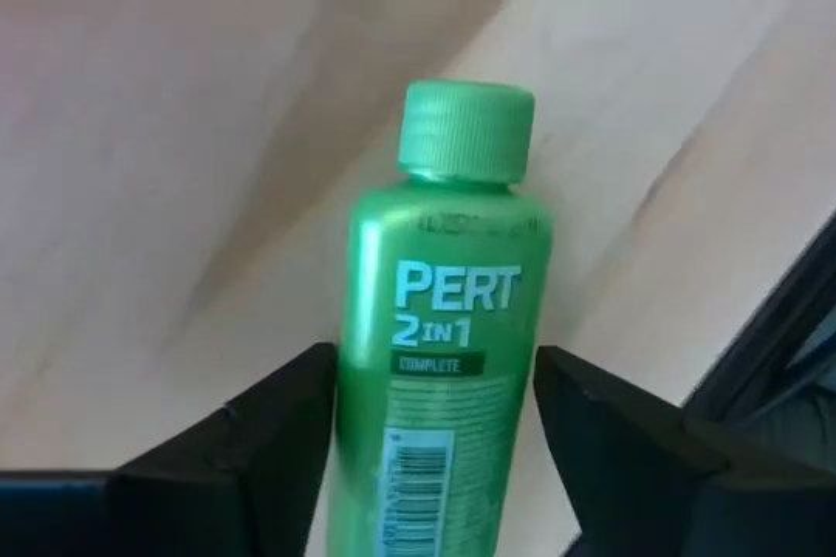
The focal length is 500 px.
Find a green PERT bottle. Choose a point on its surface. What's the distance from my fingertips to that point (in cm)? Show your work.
Where the fingertips would meet: pixel (434, 371), depth ≈ 11.0 cm
Green PERT bottle: pixel (451, 237), depth ≈ 8.1 cm
Forward = object depth - fingertip depth = 8.1 - 11.0 = -2.9 cm
Right of the fingertips ≈ 0.0 cm
Down from the fingertips ≈ -2.6 cm
Total distance = √(forward² + right² + down²) = √((-2.9)² + 0.0² + (-2.6)²) = 3.9 cm
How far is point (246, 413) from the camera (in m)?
0.072
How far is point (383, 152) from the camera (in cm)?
10.6
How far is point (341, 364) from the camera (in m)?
0.095
